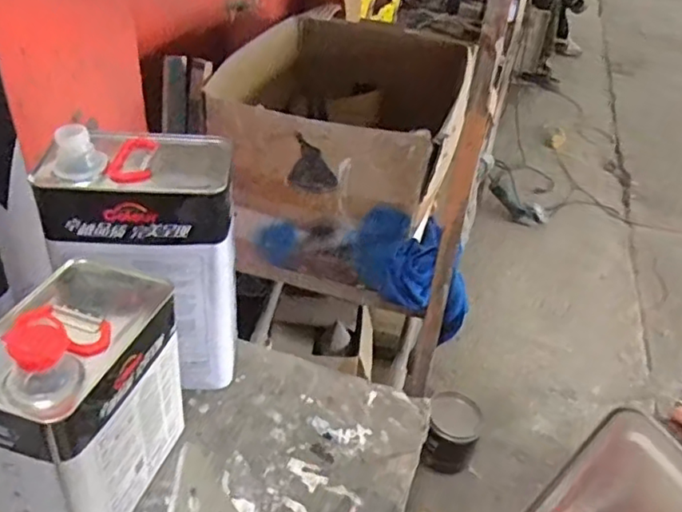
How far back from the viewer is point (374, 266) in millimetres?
979

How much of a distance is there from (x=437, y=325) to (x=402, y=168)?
0.885ft

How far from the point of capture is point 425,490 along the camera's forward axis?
1.519 meters

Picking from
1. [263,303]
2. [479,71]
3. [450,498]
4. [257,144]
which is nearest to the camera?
[479,71]

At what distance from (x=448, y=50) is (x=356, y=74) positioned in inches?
8.17

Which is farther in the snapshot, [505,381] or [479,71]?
[505,381]

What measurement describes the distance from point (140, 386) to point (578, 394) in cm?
151.9

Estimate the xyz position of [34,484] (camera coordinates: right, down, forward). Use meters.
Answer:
(-0.230, 0.171, 0.469)

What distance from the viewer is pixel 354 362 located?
1313 mm

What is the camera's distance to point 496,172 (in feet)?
7.880

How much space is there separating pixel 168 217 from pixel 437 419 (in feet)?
3.822

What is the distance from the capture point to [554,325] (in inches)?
81.17

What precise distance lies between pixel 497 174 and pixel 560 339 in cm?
71.5

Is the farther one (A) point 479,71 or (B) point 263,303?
(B) point 263,303

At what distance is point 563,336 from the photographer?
203.2 centimetres

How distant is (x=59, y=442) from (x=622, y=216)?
2602mm

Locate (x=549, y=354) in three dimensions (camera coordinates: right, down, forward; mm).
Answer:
(662, 311, 1961)

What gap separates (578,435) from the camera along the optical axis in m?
1.677

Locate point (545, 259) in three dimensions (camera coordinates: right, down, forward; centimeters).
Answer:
(76.3, 1.2, 230.0)

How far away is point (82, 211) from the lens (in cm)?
54.5

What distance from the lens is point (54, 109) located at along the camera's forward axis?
0.747 m

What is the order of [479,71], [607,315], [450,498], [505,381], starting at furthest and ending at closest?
[607,315] > [505,381] > [450,498] > [479,71]
